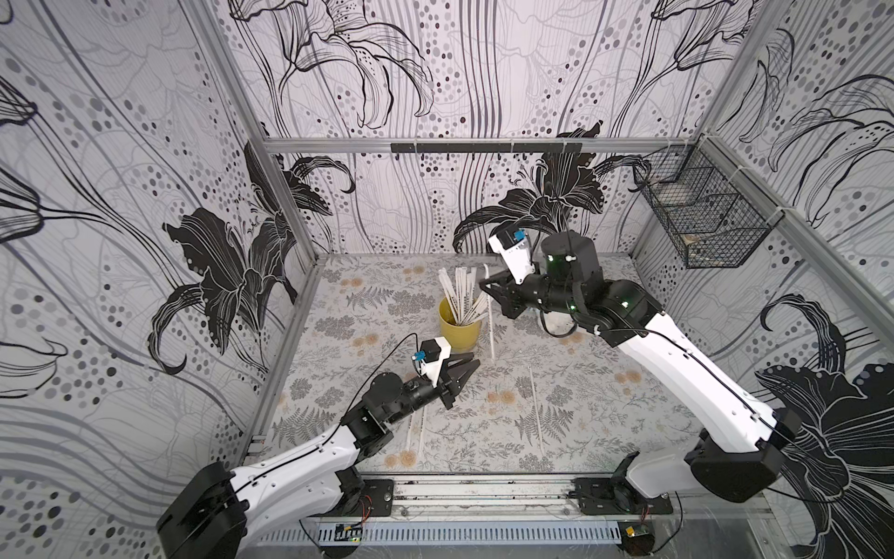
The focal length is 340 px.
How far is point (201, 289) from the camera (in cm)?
74.0
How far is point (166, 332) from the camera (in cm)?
65.4
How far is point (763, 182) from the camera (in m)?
0.75
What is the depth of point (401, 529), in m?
0.72
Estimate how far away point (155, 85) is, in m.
0.62
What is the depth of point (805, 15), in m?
0.67
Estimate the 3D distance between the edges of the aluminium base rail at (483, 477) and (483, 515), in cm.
7.2
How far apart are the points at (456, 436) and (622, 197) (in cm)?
89.2
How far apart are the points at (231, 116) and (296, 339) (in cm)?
61.6
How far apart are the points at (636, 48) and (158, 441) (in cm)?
130.7
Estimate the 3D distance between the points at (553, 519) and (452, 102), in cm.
100.8
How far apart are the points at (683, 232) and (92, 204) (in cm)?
117.9
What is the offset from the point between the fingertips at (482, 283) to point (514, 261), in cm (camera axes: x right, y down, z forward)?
4.6, -3.6, -9.8
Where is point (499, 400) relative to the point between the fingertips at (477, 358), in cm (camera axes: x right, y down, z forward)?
7.2, 15.3, 20.0
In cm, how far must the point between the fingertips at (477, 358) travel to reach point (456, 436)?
27.0
